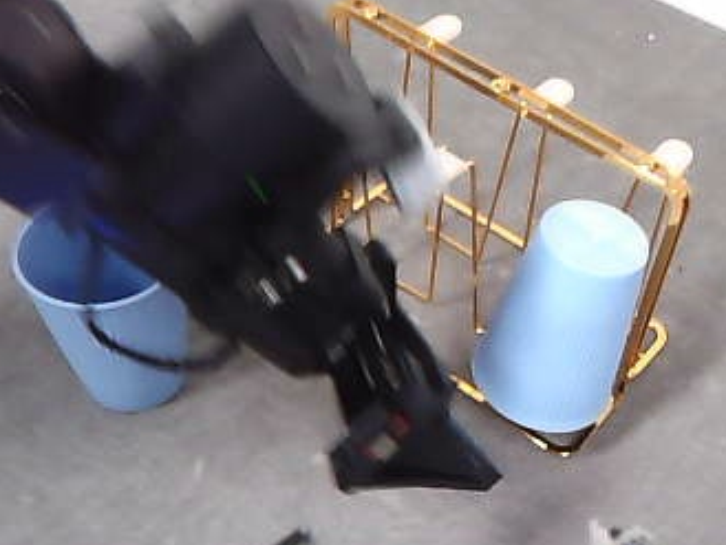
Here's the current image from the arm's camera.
Which object has the greater depth, pixel 166,193 or pixel 577,179? Answer in a sentence.
I think pixel 577,179.
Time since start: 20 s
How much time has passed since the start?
20 seconds
So which is further, pixel 137,82 or the rack @ 513,168? Answer in a sentence.
That would be the rack @ 513,168.
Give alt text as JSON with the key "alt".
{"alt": "A blurry black robot arm above a grey surface with two blue cups and a gold wire rack"}
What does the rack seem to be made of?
It seems to be made of gold-coloured metal wire.
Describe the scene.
A black robot arm, blurred in places, reaches across a grey surface. An upright blue cup stands on the left, and another blue cup sits upside down on a gold wire rack on the right.
Depth check: is pixel 43,424 in front of pixel 382,393 from the camera's point of view?
No.
